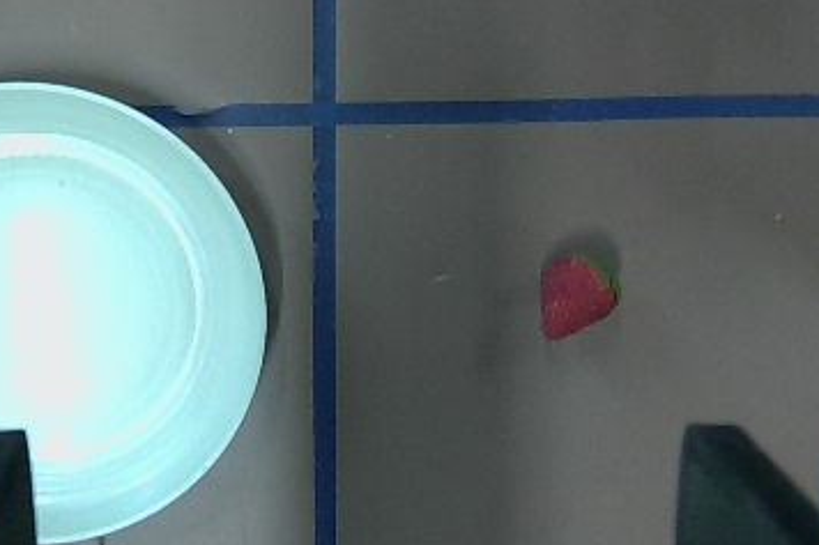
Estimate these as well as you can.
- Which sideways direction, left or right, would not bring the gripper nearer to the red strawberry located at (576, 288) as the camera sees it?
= left
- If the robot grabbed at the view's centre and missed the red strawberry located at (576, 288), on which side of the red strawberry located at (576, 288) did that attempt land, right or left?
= left
